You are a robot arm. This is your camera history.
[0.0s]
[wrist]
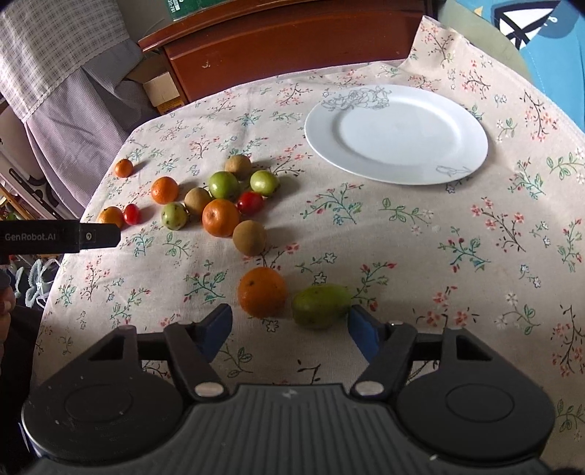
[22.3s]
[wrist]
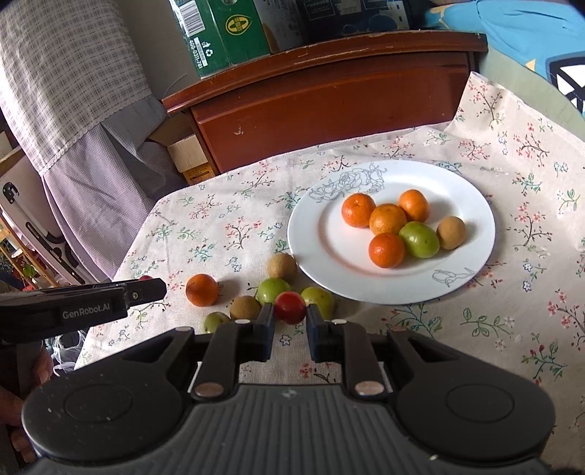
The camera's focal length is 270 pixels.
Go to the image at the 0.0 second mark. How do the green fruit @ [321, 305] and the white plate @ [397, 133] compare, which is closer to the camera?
The green fruit is nearer the lens.

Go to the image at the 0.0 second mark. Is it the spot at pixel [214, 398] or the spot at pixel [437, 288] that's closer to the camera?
The spot at pixel [214, 398] is the nearer one.

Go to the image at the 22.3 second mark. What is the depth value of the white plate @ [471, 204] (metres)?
0.226 meters from the camera.

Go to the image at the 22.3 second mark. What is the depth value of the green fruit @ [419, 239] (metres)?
The camera is 0.200 meters from the green fruit @ [419, 239].

